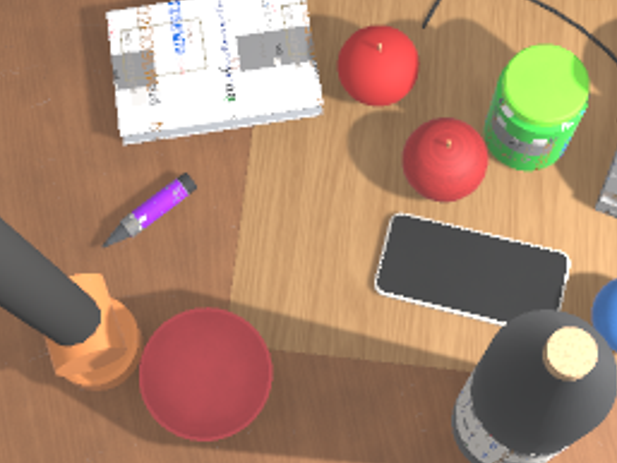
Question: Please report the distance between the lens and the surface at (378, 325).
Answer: About 108.5cm

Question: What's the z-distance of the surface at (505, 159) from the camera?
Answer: About 110.7cm

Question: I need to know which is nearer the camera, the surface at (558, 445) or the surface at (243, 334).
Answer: The surface at (558, 445)

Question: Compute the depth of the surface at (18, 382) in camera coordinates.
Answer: About 107.6cm

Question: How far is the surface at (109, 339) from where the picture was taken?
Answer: About 97.3cm

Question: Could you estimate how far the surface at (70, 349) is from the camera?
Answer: About 96.3cm

